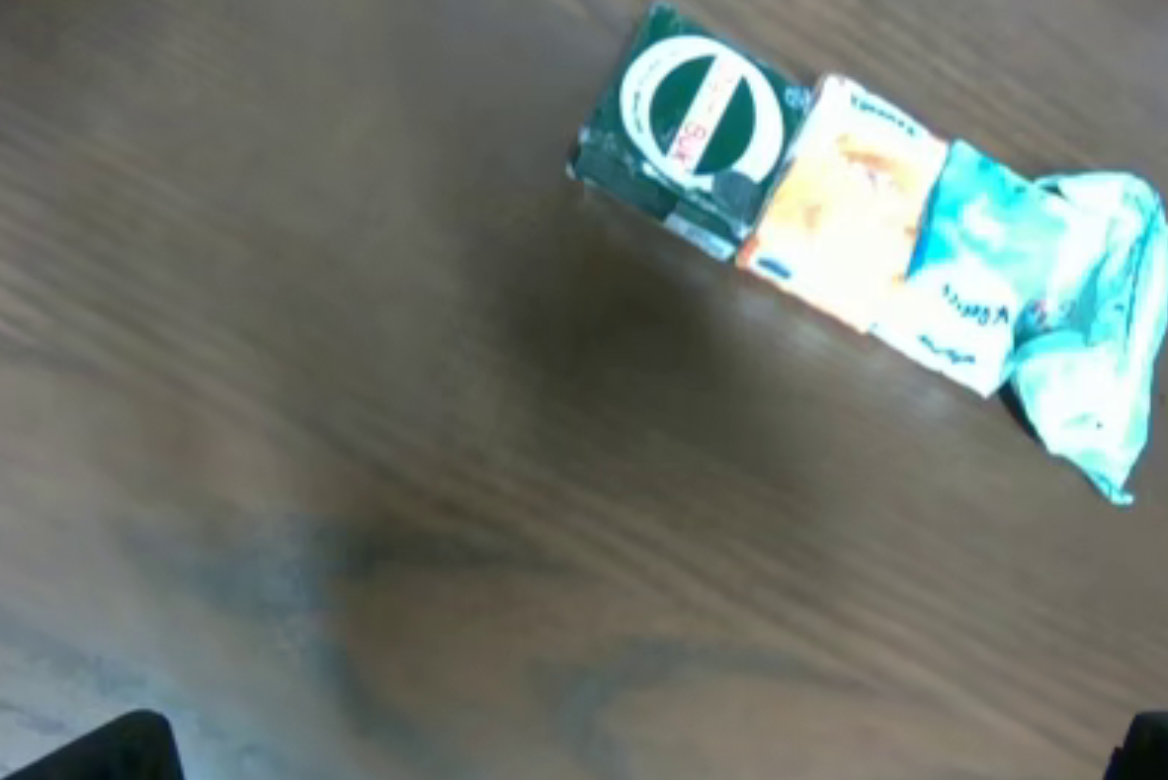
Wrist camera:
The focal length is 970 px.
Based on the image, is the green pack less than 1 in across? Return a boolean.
False
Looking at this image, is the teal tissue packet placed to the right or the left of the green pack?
Right
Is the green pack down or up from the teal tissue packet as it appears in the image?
Up
